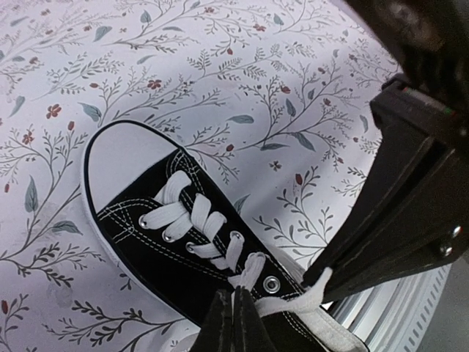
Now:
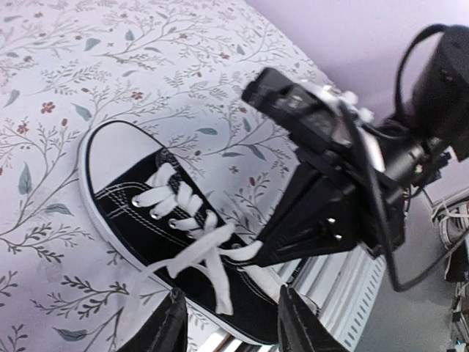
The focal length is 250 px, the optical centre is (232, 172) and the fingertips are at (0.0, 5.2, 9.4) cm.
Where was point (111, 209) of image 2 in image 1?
[116, 232]
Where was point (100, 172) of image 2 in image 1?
[100, 187]
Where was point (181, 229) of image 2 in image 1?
[200, 256]
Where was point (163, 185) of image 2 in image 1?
[174, 202]
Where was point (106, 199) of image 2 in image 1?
[109, 221]
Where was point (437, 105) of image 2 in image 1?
out of view
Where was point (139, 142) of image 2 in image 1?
[146, 146]
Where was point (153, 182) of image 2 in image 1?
[162, 198]
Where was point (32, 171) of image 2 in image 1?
[38, 186]
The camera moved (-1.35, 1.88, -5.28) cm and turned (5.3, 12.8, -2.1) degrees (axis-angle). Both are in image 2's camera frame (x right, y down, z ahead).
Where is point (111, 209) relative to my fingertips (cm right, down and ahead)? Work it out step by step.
In image 1: (116, 232)
Lens distortion: noticeable, but triangulation still works here
Corrected for the turn = (116, 232) rotated by (-5.3, -12.8, 2.1) degrees = (31, 262)
Parallax in x = 31 - 111 = -80 px
Pixels from centre = 31 - 232 = -201 px
Depth = (focal length * move right - pixels from centre * move ahead) / parallax = (250 * (-1.35) - (-201) * (-5.28)) / (-80) = (-337.5 - 1061.28) / (-80) = -1398.78 / (-80) = 17.5 cm
Right of the camera ≈ -9.2 cm
Down from the camera ≈ 2.8 cm
From the fingertips = (right, down, depth) - fingertips = (-9.2, 2.8, 17.5) - (0.0, 5.2, 9.4) = (-9.2, -2.4, 8.1) cm
Would closing now pinch that exact spot? no
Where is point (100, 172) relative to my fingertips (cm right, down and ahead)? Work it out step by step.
In image 1: (100, 187)
Lens distortion: noticeable, but triangulation still works here
Corrected for the turn = (100, 187) rotated by (-5.3, -12.8, 2.1) degrees = (14, 208)
Parallax in x = 14 - 100 = -86 px
Pixels from centre = 14 - 232 = -218 px
Depth = (focal length * move right - pixels from centre * move ahead) / parallax = (250 * (-1.35) - (-218) * (-5.28)) / (-86) = (-337.5 - 1151.04) / (-86) = -1488.54 / (-86) = 17.3 cm
Right of the camera ≈ -10.1 cm
Down from the camera ≈ 0.0 cm
From the fingertips = (right, down, depth) - fingertips = (-10.1, 0.0, 17.3) - (0.0, 5.2, 9.4) = (-10.1, -5.2, 7.9) cm
Would closing now pinch that exact spot? no
